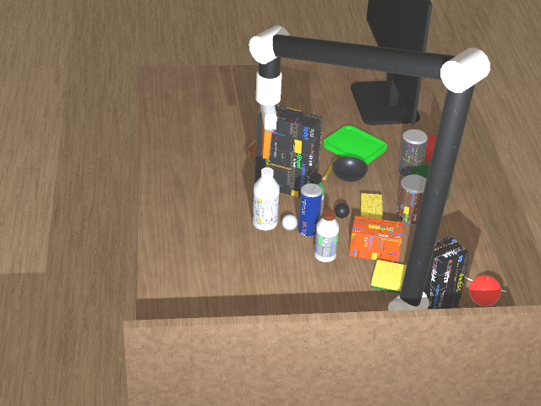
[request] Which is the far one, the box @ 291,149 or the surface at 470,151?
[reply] The surface at 470,151 is the farther one.
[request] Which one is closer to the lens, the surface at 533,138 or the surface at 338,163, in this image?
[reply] It's the surface at 338,163.
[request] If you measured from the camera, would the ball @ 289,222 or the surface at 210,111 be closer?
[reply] The ball @ 289,222 is nearer.
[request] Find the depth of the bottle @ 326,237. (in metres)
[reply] 2.56 meters, roughly.
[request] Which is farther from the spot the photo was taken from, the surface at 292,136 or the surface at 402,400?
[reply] It's the surface at 292,136.
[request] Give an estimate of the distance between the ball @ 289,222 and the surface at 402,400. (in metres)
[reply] It's about 0.62 meters.
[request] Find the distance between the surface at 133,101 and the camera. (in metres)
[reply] The surface at 133,101 sits about 4.39 meters away.
